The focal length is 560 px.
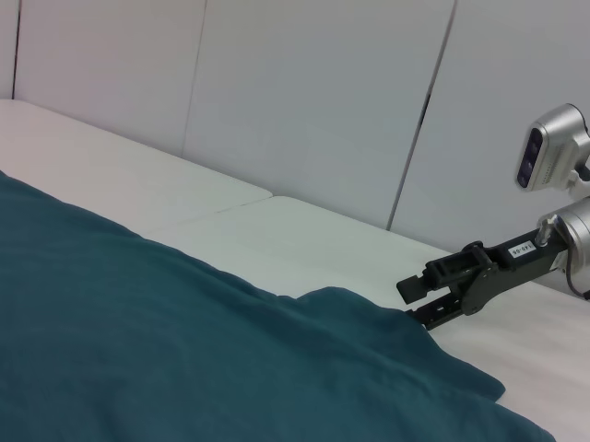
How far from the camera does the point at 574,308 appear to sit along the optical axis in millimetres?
707

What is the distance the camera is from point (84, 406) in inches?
13.10

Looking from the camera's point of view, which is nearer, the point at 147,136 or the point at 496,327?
the point at 496,327

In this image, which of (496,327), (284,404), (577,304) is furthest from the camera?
(577,304)

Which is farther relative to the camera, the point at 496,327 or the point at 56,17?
the point at 56,17

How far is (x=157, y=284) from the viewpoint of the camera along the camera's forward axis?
19.58 inches

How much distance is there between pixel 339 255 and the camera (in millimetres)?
696

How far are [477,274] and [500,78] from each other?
1.239ft

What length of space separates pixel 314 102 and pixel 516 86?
0.936 feet

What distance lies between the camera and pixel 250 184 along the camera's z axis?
36.37 inches

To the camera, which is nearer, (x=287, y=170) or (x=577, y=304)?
(x=577, y=304)

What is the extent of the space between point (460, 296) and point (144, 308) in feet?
0.908

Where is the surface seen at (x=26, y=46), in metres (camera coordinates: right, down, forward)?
(-0.497, -0.339, 1.075)

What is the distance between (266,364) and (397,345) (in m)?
0.129

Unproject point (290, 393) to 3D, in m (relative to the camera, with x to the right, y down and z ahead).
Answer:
(0.001, 0.117, 0.390)

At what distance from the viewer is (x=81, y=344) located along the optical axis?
0.389 meters

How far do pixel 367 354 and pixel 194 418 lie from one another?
0.160 m

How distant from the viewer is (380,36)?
0.805m

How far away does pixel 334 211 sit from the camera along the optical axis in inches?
34.87

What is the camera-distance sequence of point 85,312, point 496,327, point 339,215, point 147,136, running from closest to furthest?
point 85,312
point 496,327
point 339,215
point 147,136

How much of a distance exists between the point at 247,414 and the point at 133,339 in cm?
10.7

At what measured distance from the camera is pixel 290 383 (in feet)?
1.314

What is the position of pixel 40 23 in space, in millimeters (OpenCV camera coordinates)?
(-461, -374, 1051)
